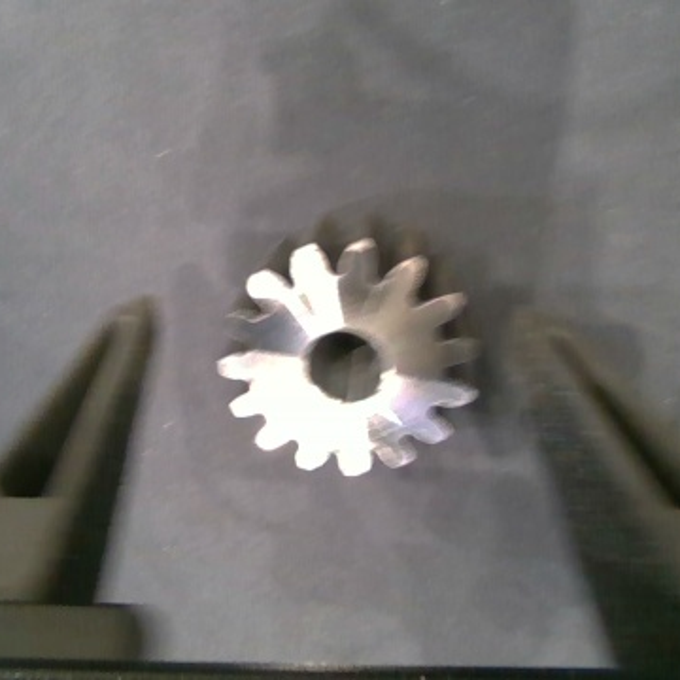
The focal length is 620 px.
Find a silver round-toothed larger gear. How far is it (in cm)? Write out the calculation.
Position in the image: (339, 303)
Endpoints: (218, 368), (472, 349)
Size in pixels = √((472 - 218)² + (368 - 349)²) = 255 px
Actual size ≈ 4.7 cm
Depth = focal length · actual size / size in pixels = 620 · 4.7 / 255 = 11.4 cm
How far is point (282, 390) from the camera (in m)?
0.12
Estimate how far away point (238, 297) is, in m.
0.15
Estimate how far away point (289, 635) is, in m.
0.20
